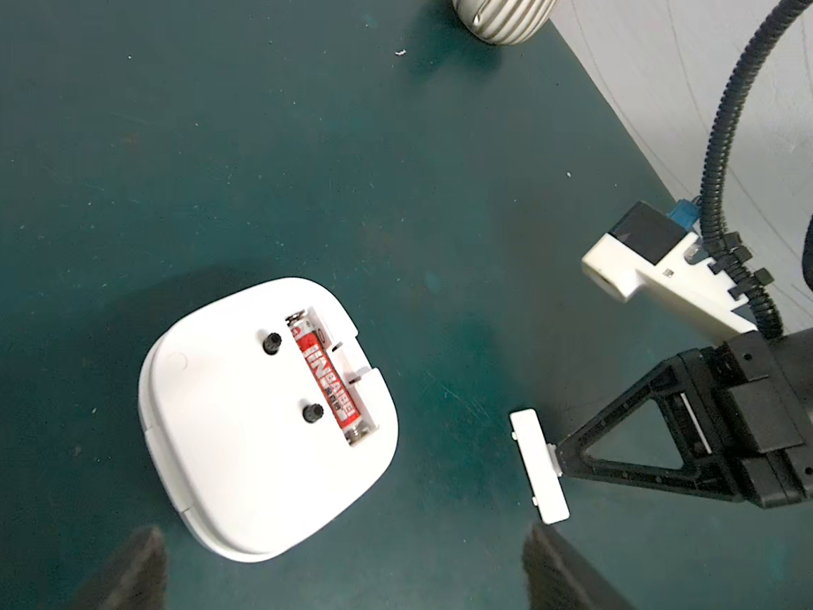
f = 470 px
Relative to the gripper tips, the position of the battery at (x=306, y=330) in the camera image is higher.
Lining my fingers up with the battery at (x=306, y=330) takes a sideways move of 16 mm left.
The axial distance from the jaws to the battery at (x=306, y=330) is 104 mm.
